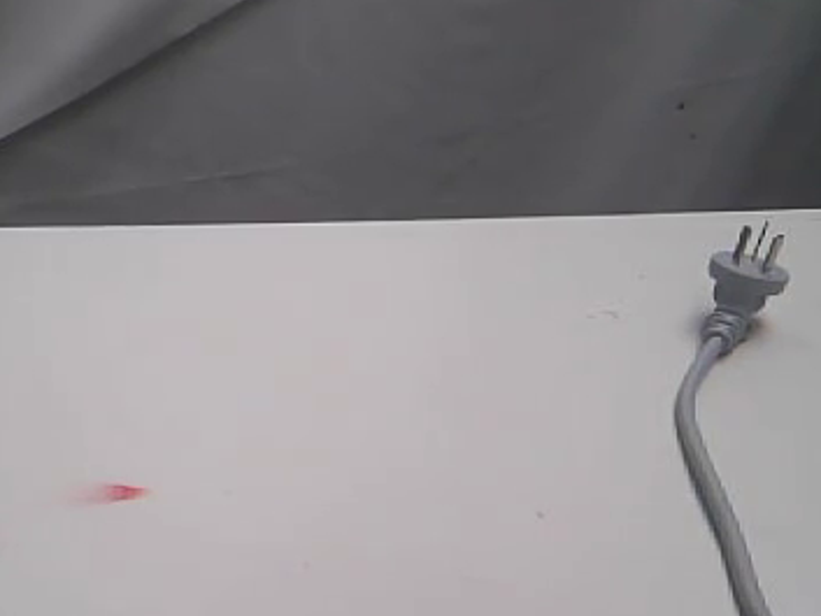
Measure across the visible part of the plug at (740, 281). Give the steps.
Physical size ≈ 5.6 cm
Opposite edges: (705, 325), (780, 234)
Size in the image = √((780 − 705)² + (325 − 234)²) = 118 px
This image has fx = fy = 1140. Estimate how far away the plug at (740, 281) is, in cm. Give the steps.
Distance from the camera = focal length × physical size ÷ size in the image = 1140 × 5.6 ÷ 118 = 54.1 cm
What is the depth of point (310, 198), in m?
1.25
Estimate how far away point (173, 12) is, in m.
1.17
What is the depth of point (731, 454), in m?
0.45
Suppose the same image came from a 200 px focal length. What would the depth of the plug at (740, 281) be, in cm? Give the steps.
Distance from the camera = focal length × physical size ÷ size in the image = 200 × 5.6 ÷ 118 = 9.5 cm
